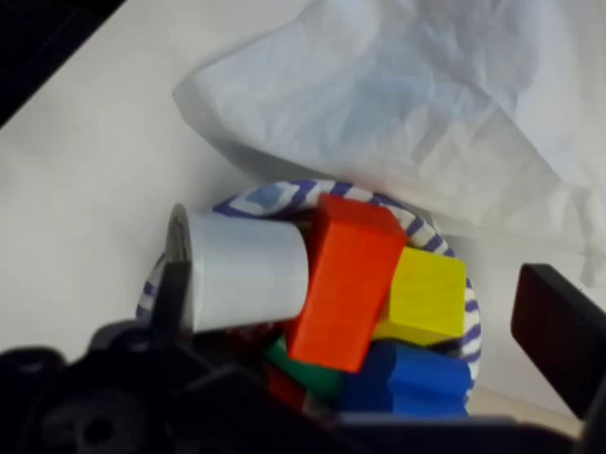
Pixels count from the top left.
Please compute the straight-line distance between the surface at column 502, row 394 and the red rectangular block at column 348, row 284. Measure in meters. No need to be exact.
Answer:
Close to 0.15 meters.
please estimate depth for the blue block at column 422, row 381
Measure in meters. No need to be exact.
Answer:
I'd estimate 0.23 meters.
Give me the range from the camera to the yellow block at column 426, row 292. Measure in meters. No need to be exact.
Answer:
About 0.23 meters from the camera.
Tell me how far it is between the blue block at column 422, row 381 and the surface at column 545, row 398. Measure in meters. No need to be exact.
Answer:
Straight line: 0.12 meters.
